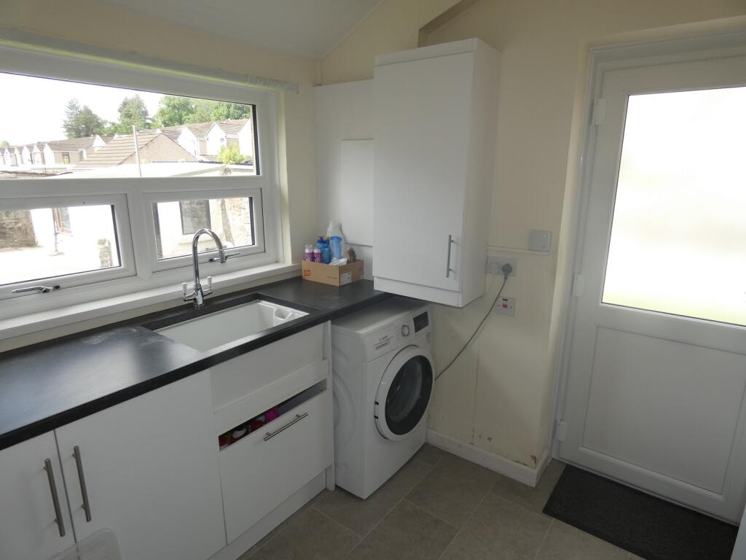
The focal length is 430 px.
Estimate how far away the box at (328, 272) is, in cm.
252.6
